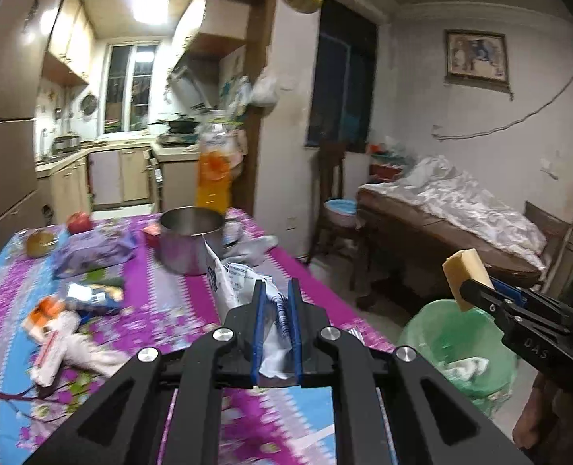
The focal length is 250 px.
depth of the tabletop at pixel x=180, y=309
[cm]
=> 33.7
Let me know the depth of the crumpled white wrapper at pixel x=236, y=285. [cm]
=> 13.8
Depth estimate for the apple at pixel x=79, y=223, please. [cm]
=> 41.1
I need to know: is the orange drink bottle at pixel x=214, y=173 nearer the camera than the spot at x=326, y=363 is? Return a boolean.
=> false
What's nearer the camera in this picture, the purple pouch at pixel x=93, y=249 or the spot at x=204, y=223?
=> purple pouch at pixel x=93, y=249
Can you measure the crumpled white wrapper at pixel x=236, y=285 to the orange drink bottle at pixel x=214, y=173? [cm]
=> 45.5
